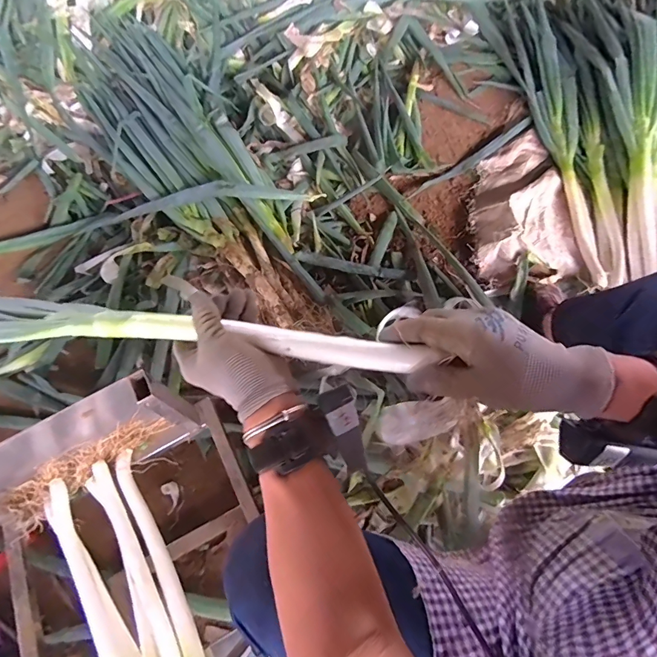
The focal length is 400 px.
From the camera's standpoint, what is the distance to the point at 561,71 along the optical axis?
109.2cm

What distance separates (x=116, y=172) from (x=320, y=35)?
70.8 centimetres

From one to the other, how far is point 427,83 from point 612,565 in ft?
4.279

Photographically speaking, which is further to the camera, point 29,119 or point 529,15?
point 529,15

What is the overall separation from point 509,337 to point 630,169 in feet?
3.296

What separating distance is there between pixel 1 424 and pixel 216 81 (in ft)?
3.459

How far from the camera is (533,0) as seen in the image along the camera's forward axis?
4.169 ft

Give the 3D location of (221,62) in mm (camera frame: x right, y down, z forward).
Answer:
(-321, -795, 1189)

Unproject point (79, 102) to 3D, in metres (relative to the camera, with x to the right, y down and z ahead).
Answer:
(-0.712, -0.646, 1.137)

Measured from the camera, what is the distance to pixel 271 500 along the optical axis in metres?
0.299

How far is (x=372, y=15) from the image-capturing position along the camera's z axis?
117.9 cm

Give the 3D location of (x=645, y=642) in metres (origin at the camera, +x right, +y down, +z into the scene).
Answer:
(0.173, 0.171, 0.217)

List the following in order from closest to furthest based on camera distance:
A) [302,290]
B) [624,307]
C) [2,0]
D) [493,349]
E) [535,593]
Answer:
[493,349] → [535,593] → [624,307] → [302,290] → [2,0]

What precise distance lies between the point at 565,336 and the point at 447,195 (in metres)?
0.535

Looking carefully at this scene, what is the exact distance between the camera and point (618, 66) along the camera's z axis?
3.319 feet

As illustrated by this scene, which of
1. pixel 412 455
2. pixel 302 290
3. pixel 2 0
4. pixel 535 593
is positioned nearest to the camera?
pixel 535 593

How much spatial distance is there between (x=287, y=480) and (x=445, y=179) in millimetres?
1017

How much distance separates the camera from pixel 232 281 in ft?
2.908

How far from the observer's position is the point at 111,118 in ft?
3.639

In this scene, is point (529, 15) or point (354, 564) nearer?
point (354, 564)

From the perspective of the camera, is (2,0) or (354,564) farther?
(2,0)

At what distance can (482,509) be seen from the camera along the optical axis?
2.172ft

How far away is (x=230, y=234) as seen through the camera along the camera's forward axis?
89.9 cm
